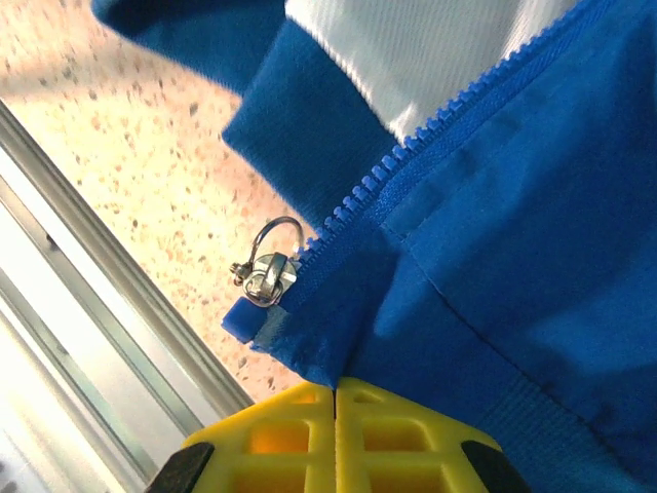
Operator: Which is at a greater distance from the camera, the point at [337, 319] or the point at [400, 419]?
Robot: The point at [337, 319]
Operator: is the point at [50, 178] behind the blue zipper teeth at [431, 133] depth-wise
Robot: Yes
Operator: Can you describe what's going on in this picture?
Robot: A yellow gripper is at the lower edge of a blue zippered garment lying on a speckled surface beside a metal rail.
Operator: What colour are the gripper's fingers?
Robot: Yellow
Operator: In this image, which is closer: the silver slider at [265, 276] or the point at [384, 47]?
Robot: The silver slider at [265, 276]
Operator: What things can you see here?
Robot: Blue garment, zipper, metal zipper slider, yellow gripper, speckled surface, metal rail
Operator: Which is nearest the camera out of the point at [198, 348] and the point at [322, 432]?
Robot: The point at [322, 432]
